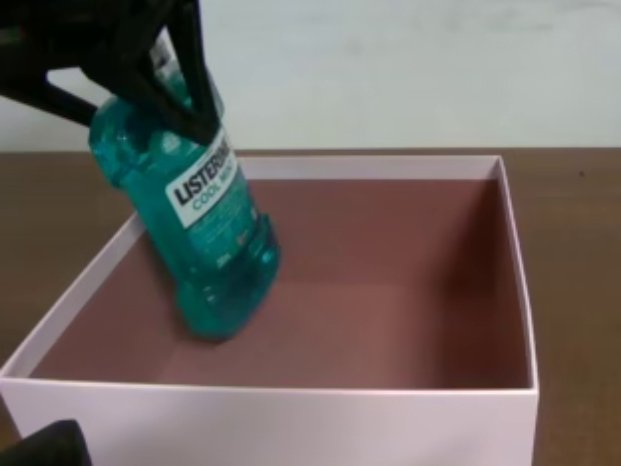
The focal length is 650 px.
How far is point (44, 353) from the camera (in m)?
0.252
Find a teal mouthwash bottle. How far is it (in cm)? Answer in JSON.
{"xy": [182, 180], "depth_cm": 30.3}
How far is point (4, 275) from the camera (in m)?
0.458
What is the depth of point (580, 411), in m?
0.327
